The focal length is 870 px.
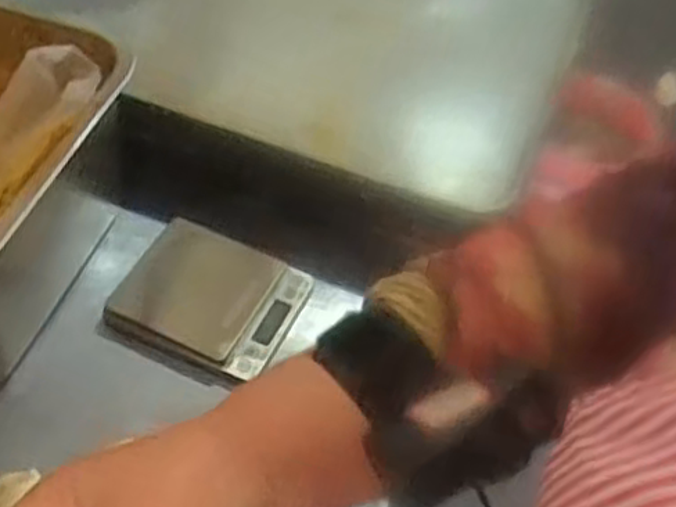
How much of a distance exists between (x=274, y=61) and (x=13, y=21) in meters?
0.223

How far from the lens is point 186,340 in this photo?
0.614 metres

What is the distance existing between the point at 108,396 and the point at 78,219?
0.493ft

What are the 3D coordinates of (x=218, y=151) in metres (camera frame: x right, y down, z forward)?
(-0.096, -0.081, 0.692)

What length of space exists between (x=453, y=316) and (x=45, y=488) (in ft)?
0.550

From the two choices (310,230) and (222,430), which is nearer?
(222,430)

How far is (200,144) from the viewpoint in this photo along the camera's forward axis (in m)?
0.693

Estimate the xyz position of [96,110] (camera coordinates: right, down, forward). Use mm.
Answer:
(-159, -94, 566)

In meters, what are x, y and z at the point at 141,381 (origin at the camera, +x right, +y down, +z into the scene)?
(-0.139, 0.091, 0.612)

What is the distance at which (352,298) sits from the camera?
26.56 inches

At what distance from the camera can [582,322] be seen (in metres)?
0.342

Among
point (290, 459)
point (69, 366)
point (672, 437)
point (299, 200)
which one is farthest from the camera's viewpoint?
point (299, 200)

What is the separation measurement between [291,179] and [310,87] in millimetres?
94

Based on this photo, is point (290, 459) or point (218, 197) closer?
point (290, 459)

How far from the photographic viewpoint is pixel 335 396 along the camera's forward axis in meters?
0.332

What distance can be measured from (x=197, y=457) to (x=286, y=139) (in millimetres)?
452

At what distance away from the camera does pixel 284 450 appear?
32.1 centimetres

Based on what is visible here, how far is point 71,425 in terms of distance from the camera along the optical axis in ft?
1.943

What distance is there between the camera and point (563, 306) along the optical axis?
347mm

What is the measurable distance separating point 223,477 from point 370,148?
442 mm

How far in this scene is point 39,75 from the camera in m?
0.453

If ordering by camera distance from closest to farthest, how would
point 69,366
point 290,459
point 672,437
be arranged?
point 672,437
point 290,459
point 69,366

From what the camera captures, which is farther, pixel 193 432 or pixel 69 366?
pixel 69 366
